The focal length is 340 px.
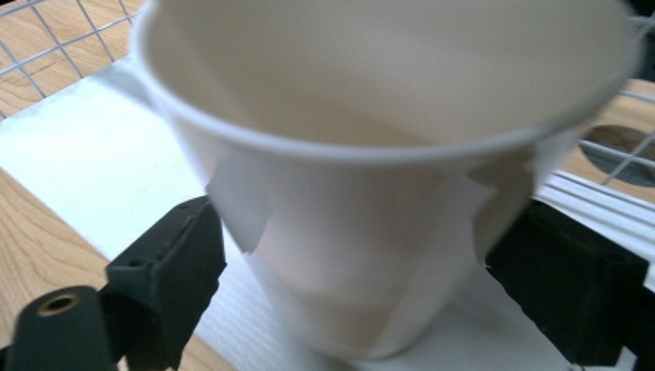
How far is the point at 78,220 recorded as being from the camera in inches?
6.12

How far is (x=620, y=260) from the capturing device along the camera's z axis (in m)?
0.06

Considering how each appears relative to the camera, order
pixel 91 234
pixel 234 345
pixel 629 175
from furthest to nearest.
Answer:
pixel 629 175 → pixel 91 234 → pixel 234 345

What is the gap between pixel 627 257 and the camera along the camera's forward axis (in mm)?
62

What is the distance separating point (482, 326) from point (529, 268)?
0.06 m

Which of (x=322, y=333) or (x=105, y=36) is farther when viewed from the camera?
(x=105, y=36)

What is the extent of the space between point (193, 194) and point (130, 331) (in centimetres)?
10.6

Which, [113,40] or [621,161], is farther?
[113,40]

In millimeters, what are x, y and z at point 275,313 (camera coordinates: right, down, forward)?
(-19, 47, 123)

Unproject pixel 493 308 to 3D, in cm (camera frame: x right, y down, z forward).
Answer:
(6.3, 4.6, 12.5)

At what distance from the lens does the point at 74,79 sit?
25.4cm

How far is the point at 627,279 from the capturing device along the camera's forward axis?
60mm

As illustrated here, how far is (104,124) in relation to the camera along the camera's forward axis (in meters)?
0.20

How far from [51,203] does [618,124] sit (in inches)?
12.78

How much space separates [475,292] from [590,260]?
0.07 metres

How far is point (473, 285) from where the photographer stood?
13.1cm

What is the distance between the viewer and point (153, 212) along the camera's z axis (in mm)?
157

